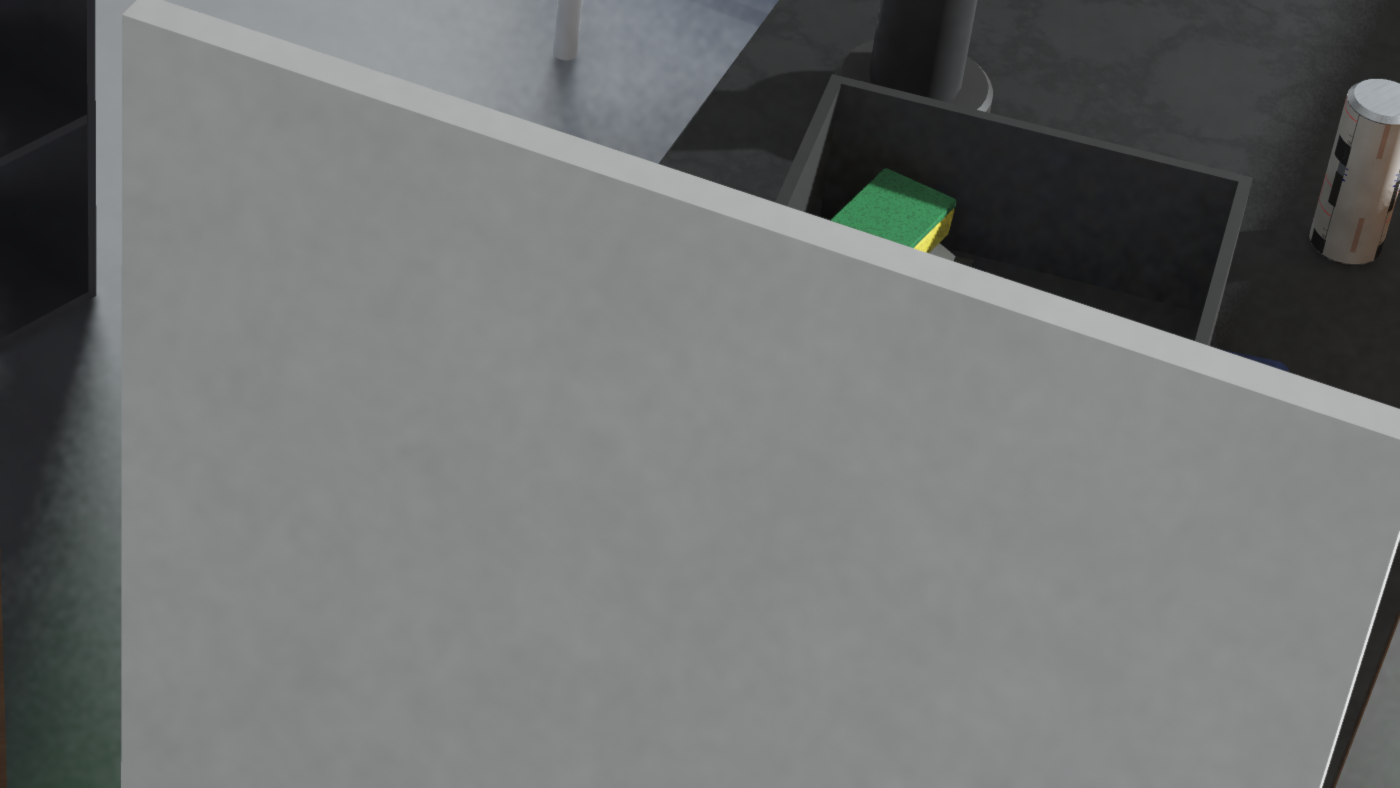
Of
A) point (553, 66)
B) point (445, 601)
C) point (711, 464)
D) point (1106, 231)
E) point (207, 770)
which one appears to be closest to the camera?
point (711, 464)

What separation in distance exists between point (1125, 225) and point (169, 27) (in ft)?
3.296

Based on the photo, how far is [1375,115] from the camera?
252.8 centimetres

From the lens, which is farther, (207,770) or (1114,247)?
(1114,247)

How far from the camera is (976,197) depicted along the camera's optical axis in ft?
8.335

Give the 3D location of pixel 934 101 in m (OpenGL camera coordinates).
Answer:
(0.163, 0.203, -2.508)

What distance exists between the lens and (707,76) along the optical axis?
4091mm

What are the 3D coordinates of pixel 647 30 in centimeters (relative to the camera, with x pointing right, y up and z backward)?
(-6.0, 41.8, -414.8)

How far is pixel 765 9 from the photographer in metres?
4.206

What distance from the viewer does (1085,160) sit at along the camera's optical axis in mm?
2496

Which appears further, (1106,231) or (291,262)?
(1106,231)

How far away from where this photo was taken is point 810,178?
2481mm

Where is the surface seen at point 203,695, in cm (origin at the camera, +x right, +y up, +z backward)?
(-26.8, -16.2, -194.5)

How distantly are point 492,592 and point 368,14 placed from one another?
2.379 meters

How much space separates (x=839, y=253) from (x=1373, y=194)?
1.056m

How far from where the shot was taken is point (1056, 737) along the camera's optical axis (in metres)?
1.721

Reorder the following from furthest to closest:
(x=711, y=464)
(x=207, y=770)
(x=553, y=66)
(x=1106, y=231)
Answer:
(x=553, y=66), (x=1106, y=231), (x=207, y=770), (x=711, y=464)

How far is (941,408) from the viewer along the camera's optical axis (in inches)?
64.16

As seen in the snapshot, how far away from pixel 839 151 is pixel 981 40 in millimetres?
284

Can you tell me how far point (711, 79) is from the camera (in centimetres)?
408.7

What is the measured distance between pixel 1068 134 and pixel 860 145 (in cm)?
14.9
